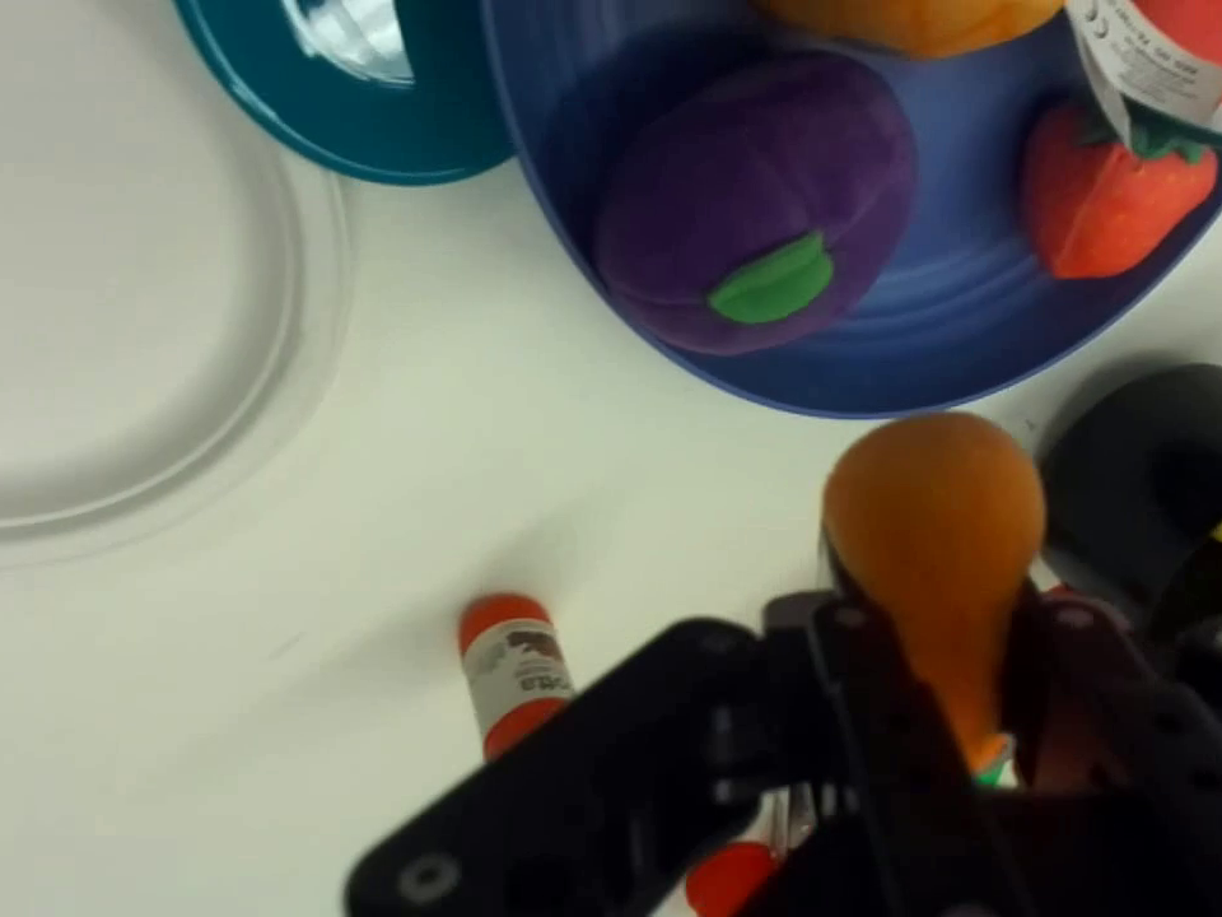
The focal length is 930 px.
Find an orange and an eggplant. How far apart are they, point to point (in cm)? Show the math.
Orange: pixel (936, 497), depth ≈ 14.0 cm
Eggplant: pixel (759, 190), depth ≈ 21.2 cm
Offset in the image plane ≈ 7.1 cm
Depth offset = 21.2 − 14.0 = 7.2 cm
Total distance = √(offset in the image plane² + depth offset²) = √(7.1² + 7.2²) = 10.1 cm
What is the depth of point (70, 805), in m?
0.306
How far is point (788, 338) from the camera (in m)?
0.235
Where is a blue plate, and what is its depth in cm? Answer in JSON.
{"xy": [891, 376], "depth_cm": 31.2}
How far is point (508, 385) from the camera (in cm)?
28.7
